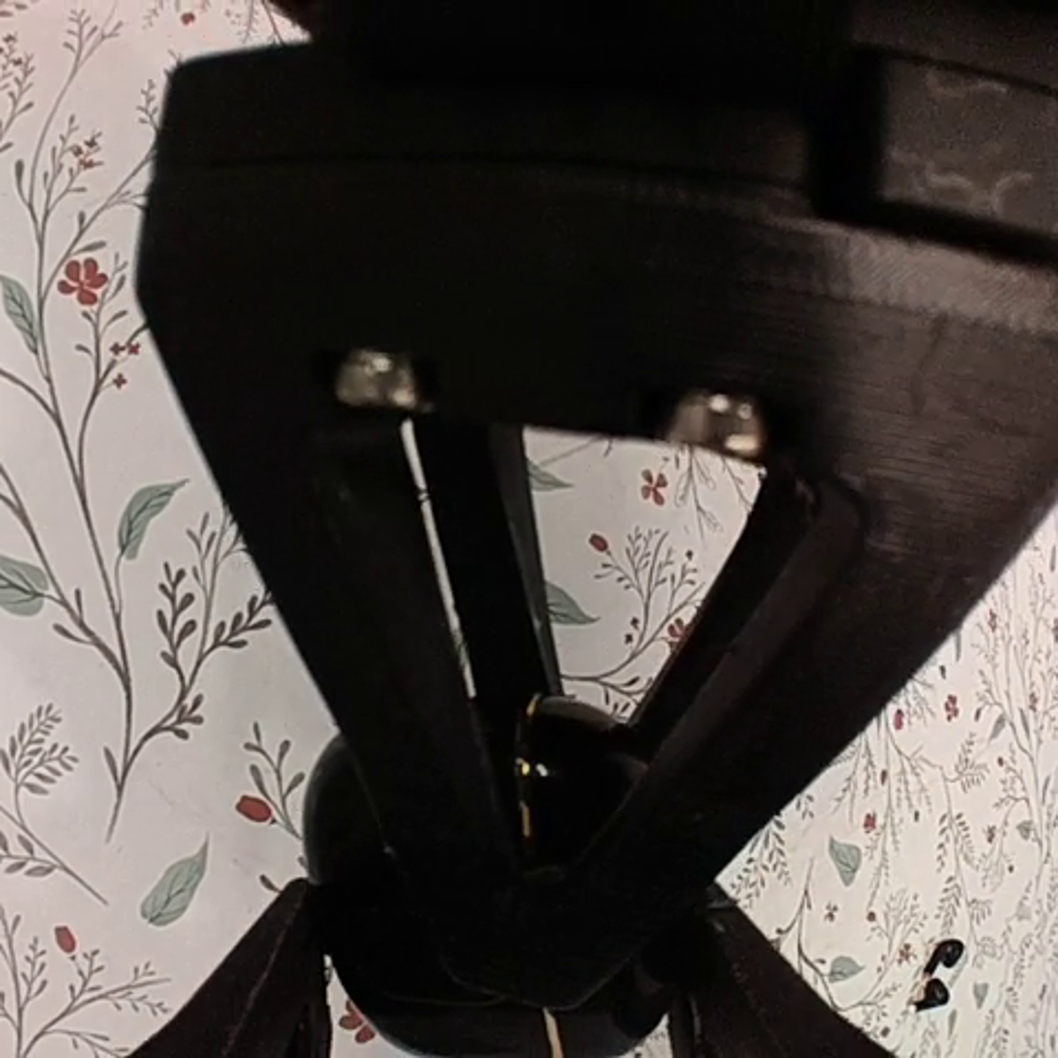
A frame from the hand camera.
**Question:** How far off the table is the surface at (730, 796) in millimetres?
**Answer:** It's 175 mm up.

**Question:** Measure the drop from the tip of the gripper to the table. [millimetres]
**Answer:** I'd estimate 128 mm.

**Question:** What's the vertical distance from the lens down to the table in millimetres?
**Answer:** The camera is at 218 mm.

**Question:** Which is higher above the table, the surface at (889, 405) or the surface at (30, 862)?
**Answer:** It's the surface at (889, 405).

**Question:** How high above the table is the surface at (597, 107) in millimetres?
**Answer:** Its height is 193 mm.

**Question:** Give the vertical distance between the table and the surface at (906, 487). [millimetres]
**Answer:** Its height is 195 mm.

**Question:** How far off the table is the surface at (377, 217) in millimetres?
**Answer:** It's 181 mm up.

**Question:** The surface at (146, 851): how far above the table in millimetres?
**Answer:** Its height is 0 mm.

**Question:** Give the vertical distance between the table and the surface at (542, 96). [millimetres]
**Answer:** Its height is 191 mm.

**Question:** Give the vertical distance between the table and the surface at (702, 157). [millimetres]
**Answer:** It's 195 mm up.

